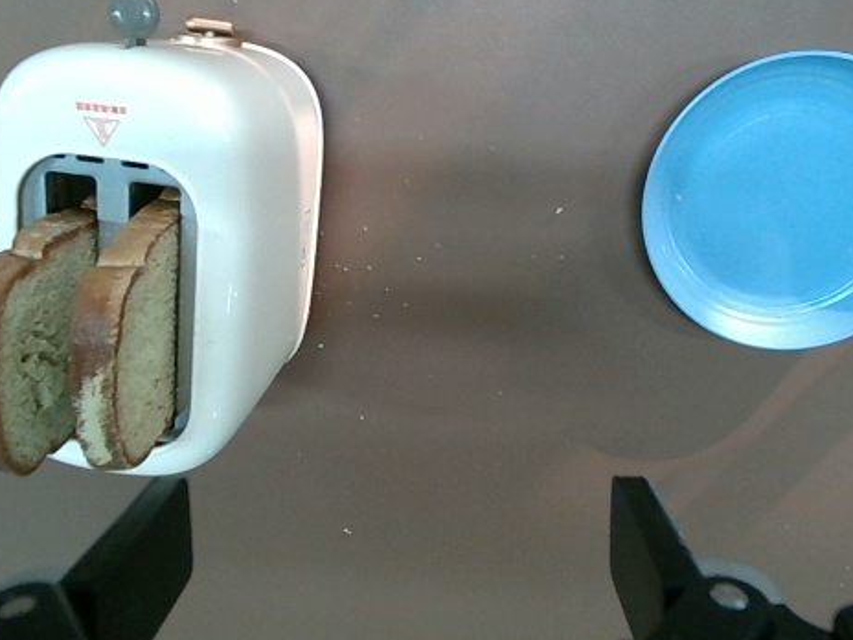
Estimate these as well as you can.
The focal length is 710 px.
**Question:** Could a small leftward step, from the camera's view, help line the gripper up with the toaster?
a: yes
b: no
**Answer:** a

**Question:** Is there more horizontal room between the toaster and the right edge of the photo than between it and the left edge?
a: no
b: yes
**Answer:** b

